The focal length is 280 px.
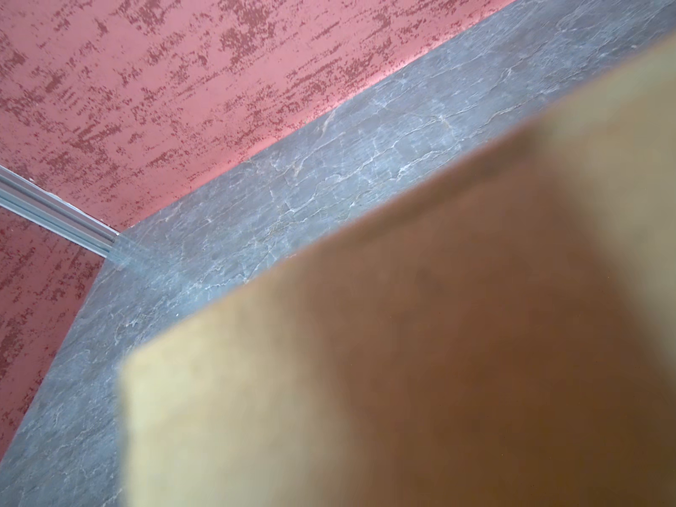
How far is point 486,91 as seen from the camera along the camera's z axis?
24.5cm

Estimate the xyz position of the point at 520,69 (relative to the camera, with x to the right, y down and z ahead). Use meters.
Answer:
(0.162, -0.152, 0.239)

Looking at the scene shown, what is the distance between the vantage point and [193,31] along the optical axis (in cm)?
33.5

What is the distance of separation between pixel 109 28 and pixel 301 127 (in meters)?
0.220

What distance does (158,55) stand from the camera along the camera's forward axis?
0.352m

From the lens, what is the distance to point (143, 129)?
1.381ft

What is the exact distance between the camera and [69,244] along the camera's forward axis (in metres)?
0.526

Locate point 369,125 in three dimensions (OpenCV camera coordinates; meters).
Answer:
(0.036, -0.131, 0.312)

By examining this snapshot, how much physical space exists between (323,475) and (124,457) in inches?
8.78

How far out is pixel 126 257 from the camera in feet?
1.510

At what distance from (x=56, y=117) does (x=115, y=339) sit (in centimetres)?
28.9

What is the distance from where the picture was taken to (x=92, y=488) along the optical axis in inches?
9.84

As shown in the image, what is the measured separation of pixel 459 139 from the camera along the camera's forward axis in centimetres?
23.5

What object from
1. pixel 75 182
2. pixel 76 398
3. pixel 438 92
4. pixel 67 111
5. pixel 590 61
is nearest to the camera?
pixel 590 61

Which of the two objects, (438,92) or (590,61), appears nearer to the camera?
(590,61)

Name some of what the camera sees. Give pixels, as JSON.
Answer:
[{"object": "blurred cardboard panel", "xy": [440, 351]}]

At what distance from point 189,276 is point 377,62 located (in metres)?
0.334

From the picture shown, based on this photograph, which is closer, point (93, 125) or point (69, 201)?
point (93, 125)
